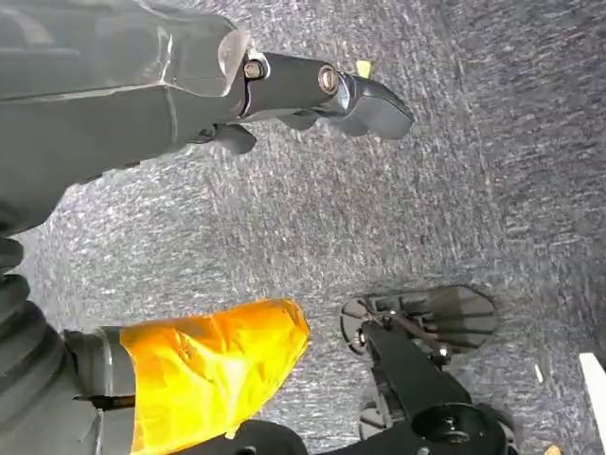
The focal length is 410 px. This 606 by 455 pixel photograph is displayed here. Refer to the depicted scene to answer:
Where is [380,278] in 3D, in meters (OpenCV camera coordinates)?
(0.128, 0.084, 0.670)

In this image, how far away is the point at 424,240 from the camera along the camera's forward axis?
2.079 feet

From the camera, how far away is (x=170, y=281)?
0.890 m

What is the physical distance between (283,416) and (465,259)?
0.465 meters

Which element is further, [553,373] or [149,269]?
[149,269]

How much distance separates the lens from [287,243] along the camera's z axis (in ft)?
2.458

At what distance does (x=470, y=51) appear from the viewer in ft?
1.933

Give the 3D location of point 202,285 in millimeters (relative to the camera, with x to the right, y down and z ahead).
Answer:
(-211, 122, 849)

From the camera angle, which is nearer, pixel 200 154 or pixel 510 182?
pixel 510 182

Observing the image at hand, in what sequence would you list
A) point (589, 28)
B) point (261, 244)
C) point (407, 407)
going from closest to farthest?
point (407, 407) → point (589, 28) → point (261, 244)

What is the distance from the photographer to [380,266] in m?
0.669

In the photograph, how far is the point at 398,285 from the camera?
65.6cm

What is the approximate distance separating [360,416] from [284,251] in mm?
319

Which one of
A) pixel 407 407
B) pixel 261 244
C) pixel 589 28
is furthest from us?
pixel 261 244

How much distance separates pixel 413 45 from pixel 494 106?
15.8cm

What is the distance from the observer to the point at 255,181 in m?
0.771

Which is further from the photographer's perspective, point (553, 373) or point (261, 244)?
point (261, 244)

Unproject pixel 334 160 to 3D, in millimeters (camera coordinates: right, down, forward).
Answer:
(54, -115, 697)

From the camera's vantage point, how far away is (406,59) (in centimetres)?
63.2

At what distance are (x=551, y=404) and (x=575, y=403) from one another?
0.097ft

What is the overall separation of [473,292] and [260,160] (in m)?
0.433

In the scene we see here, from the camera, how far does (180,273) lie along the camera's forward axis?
0.875 metres

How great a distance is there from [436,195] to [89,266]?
0.845 metres
